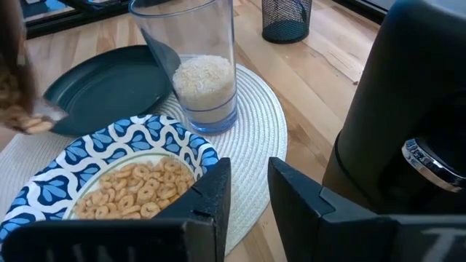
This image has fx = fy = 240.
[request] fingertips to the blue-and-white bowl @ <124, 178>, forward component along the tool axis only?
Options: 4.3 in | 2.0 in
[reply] 4.3 in
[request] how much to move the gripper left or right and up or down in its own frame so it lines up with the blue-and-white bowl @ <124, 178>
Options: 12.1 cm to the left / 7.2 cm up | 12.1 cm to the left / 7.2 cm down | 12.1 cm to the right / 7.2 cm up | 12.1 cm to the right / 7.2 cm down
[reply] 12.1 cm to the left / 7.2 cm down
